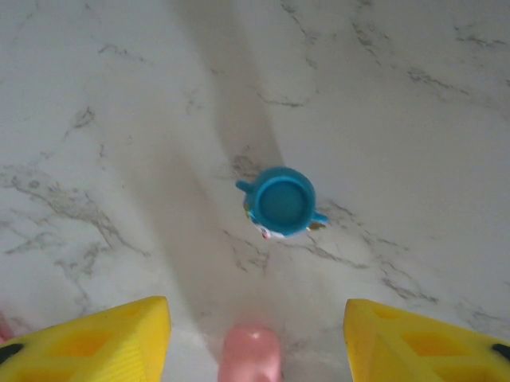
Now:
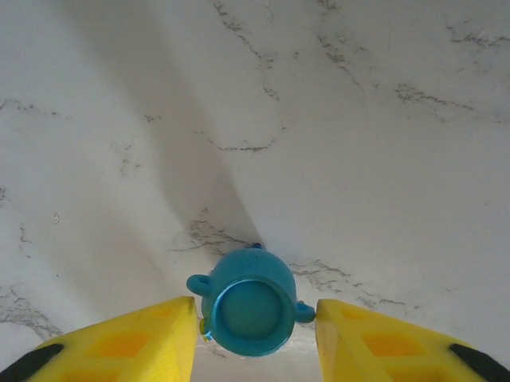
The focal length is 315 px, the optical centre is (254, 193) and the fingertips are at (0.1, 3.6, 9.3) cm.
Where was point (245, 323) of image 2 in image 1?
[278, 211]
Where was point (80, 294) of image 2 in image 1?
[138, 203]
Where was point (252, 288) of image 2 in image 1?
[285, 187]
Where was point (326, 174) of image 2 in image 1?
[346, 132]
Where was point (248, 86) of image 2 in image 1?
[294, 55]
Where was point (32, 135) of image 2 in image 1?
[122, 74]
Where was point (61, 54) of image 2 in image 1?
[155, 14]
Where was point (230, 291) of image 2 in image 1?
[269, 188]
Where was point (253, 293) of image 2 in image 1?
[286, 190]
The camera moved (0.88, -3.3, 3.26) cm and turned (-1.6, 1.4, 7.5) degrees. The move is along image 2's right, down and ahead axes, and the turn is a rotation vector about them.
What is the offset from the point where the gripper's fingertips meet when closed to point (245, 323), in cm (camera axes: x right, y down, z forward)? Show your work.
Match in image 1: (278, 211)
Lens distortion: small
With the camera's turn undone = (278, 211) rotated by (1.6, -1.4, -7.5) degrees = (272, 199)
Shift in y = 199 - 323 = -124 px
Pixels from centre = 199 - 193 = 6 px
Depth = (focal length · move down - pixels from centre · move ahead) / shift = (315 · (-3.3) - 6 · 3.26) / (-124) = (-1039.5 - 19.56) / (-124) = -1059.06 / (-124) = 8.5 cm
Right of the camera = (x - centre x) · depth / focal length = (245 - 254) · 8.5 / 315 = -0.2 cm
Down from the camera = (y - centre y) · depth / focal length = (323 - 193) · 8.5 / 315 = 3.5 cm
Offset = (right, down, depth) - fingertips = (-0.2, 3.5, 8.5) - (0.1, 3.6, 9.3) = (-0.3, -0.1, -0.8) cm
Would closing now pinch that exact spot? yes
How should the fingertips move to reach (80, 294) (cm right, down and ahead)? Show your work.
Match in image 1: (138, 203)
Lens distortion: small
With the camera's turn undone = (138, 203) rotated by (1.6, -1.4, -7.5) degrees = (131, 210)
Shift in y = 210 - 294 = -84 px
Pixels from centre = 210 - 193 = 17 px
Depth = (focal length · move down - pixels from centre · move ahead) / shift = (315 · (-3.3) - 17 · 3.26) / (-84) = (-1039.5 - 55.42) / (-84) = -1094.92 / (-84) = 13.0 cm
Right of the camera ≈ -7.3 cm
Down from the camera ≈ 4.3 cm
Offset = (right, down, depth) - fingertips = (-7.3, 4.3, 13.0) - (0.1, 3.6, 9.3) = (-7.4, 0.7, 3.7) cm
Would closing now pinch that exact spot? no
